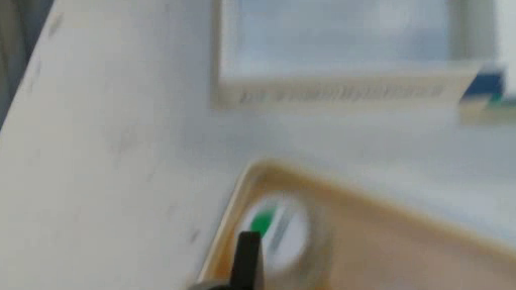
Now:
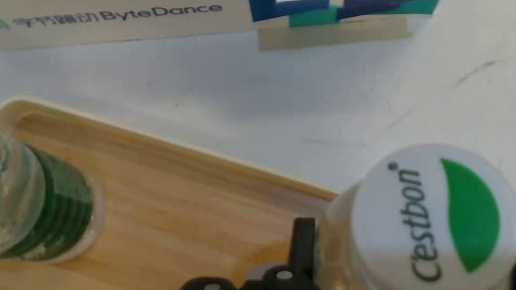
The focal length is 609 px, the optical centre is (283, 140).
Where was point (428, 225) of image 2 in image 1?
out of view
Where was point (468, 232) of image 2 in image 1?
out of view
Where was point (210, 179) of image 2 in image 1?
[419, 235]
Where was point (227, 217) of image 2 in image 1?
[435, 269]
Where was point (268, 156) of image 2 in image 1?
[468, 217]
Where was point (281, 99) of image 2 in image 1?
[478, 169]
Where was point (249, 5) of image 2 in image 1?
[465, 91]
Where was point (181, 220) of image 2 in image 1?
[395, 269]
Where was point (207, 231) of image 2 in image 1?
[418, 280]
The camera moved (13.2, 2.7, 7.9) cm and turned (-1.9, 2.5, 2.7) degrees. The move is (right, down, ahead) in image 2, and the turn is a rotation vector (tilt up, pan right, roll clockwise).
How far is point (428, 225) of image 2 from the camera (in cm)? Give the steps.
Same point in image 1: out of view, so can't triangulate
Depth ~ 13.9 cm
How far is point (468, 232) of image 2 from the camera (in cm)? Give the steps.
Same point in image 1: out of view, so can't triangulate
Depth ~ 13.8 cm
